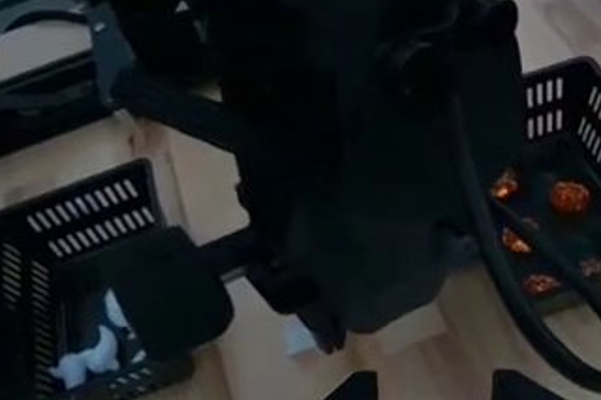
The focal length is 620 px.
**Which side of the black basket at [53, 235] do I nudge, right or left, so it ends up farther from the middle of the image?**
Right.

**Relative to the gripper, which way, right or left in the camera view, is the orange rounded decoration at [570, 194]'s sideways misalignment?**
Right.

**Would at least one of these be false in the camera view: 'the orange rounded decoration at [570, 194] is right of the gripper', 'the gripper is left of the orange rounded decoration at [570, 194]'?**
No.

